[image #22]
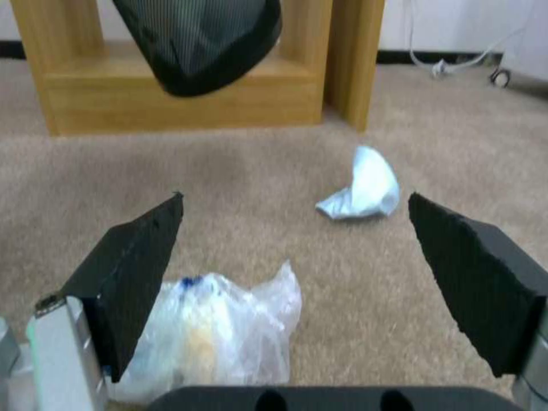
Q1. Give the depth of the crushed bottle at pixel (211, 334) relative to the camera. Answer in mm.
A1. 207mm

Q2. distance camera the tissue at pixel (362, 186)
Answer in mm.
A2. 390mm

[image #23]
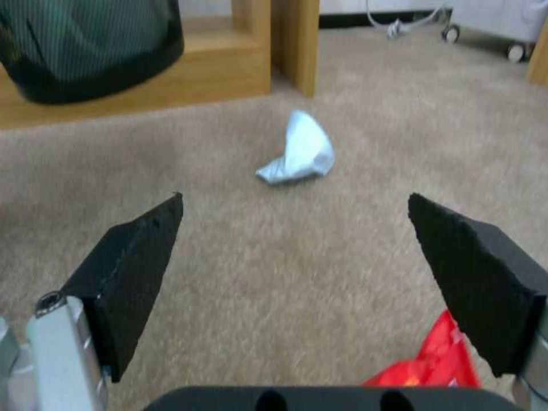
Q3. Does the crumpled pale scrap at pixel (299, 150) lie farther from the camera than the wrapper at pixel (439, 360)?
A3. yes

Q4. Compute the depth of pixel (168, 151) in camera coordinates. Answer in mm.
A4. 500mm

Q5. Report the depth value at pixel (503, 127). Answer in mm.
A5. 579mm

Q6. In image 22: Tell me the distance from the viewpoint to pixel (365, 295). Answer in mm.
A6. 316mm

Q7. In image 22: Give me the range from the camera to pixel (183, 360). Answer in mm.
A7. 206mm

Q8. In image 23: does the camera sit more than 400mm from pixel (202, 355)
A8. no

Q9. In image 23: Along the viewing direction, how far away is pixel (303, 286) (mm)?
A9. 304mm

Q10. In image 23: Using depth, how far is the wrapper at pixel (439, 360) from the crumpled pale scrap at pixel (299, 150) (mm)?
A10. 269mm

